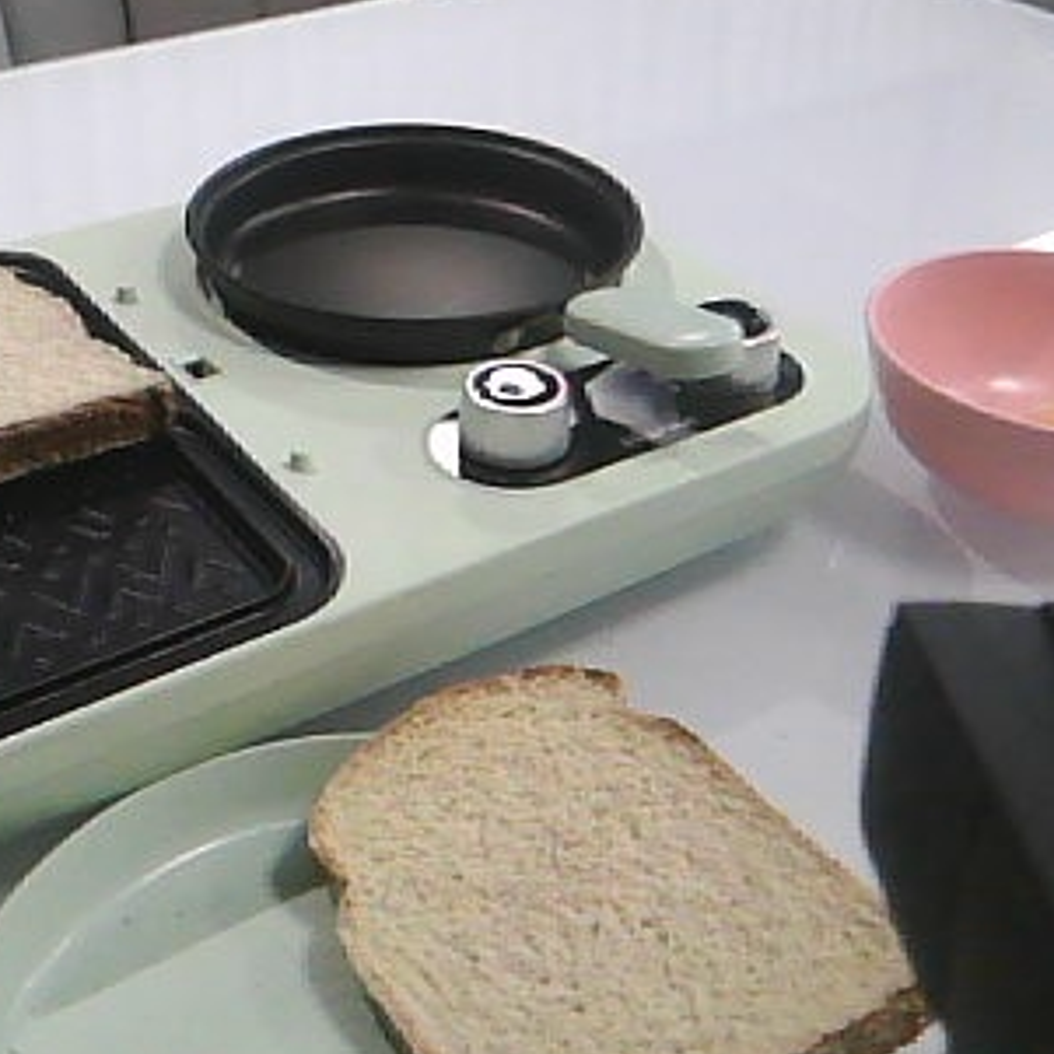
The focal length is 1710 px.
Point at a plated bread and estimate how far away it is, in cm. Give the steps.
Pixel: (625, 968)
Endpoints: (400, 1039), (773, 808)
Apparent size = √((773 − 400)² + (1039 − 808)²) = 439 px
Actual size ≈ 10.4 cm
Distance = focal length × actual size ÷ apparent size = 1710 × 10.4 ÷ 439 = 40.5 cm
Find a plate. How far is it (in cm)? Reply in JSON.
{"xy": [159, 1038], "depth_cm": 39.8}
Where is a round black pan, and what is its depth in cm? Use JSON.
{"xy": [390, 246], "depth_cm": 64.4}
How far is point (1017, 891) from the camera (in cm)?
8.4
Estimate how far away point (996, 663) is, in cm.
9.7
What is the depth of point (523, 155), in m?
0.671
